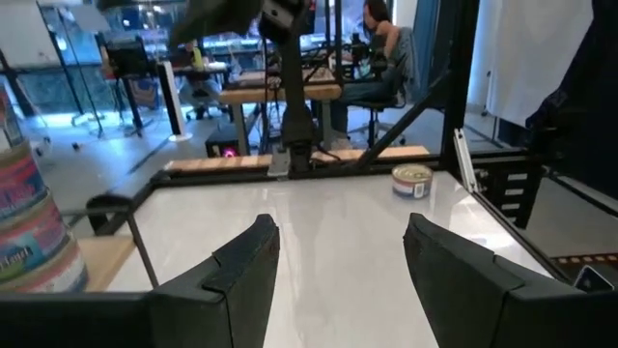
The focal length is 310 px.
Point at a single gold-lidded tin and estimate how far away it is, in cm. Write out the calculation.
Pixel: (412, 181)
Edges: (393, 181), (431, 181)
Size in pixels = 431 − 393 = 38 px
Actual size ≈ 7.6 cm
Depth = focal length × actual size ÷ size in pixels = 310 × 7.6 ÷ 38 = 62.0 cm
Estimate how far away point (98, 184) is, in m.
2.77
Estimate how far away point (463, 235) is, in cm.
53.7
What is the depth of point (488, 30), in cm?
305.2
